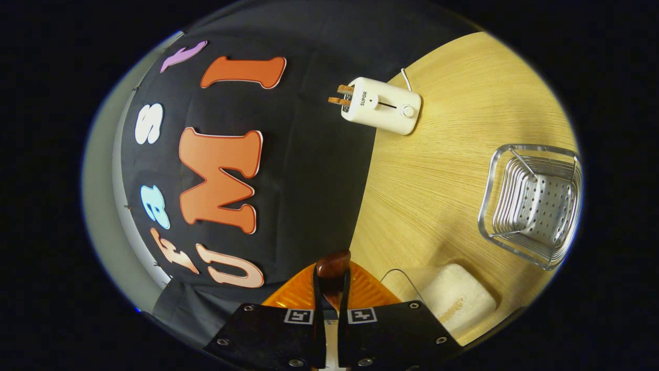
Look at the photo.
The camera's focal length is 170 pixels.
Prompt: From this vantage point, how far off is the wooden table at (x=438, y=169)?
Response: ~25.7 cm.

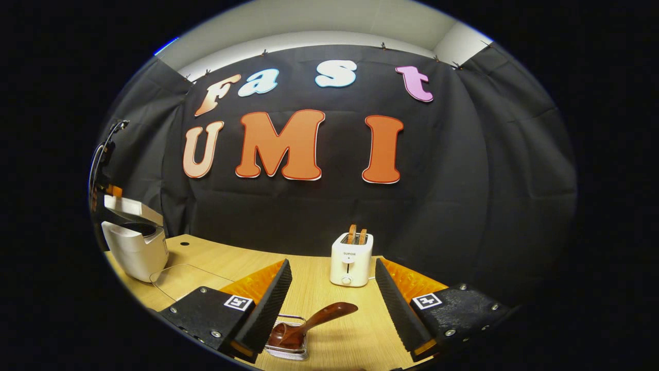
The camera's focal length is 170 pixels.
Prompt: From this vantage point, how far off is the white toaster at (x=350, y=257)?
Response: ~41.2 cm.

